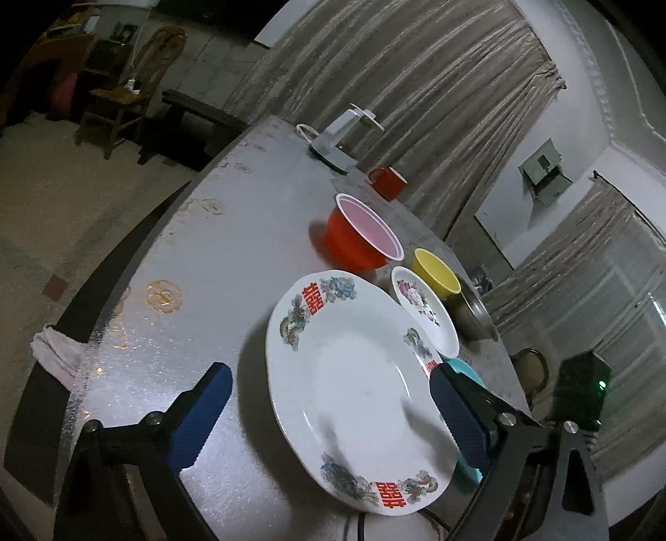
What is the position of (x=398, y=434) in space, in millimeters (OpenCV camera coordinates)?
(58, 122, 187)

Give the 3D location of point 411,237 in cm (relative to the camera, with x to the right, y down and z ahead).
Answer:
(22.5, -14.9, 67.7)

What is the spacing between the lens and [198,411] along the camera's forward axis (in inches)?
2.94

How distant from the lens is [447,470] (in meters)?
0.152

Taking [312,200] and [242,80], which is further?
[242,80]

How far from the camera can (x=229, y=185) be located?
10.49 inches

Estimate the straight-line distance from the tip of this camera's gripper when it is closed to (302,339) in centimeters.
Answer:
3.8

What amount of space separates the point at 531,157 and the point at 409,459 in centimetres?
296.5

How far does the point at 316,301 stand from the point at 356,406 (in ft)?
0.279

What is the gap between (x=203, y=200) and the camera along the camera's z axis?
22.2cm

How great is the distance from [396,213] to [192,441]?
0.780 m

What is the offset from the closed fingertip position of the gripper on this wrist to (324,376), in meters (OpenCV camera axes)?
(-0.005, 0.027, 0.047)

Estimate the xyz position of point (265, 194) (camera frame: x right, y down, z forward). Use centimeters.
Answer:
(-8.4, -12.3, 30.5)

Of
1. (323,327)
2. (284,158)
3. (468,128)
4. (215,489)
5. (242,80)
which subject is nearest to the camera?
(215,489)

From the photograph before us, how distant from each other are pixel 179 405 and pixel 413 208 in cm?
215.8

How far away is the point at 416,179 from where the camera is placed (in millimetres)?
1866

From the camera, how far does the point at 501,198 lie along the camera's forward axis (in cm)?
215.5

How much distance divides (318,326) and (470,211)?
7.036ft

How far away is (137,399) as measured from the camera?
0.096 m

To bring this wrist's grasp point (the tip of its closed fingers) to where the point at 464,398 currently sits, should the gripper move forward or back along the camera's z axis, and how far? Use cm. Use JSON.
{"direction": "back", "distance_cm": 5.3}

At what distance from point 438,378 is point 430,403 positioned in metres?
0.145

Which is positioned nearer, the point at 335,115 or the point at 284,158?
the point at 284,158

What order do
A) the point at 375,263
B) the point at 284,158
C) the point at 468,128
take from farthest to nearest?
the point at 468,128
the point at 284,158
the point at 375,263

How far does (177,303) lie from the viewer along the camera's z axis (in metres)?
0.147

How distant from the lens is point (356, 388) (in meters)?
0.191

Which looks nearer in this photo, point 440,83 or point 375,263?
point 375,263

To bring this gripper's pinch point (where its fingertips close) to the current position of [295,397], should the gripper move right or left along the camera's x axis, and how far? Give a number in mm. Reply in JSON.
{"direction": "left", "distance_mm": 19}
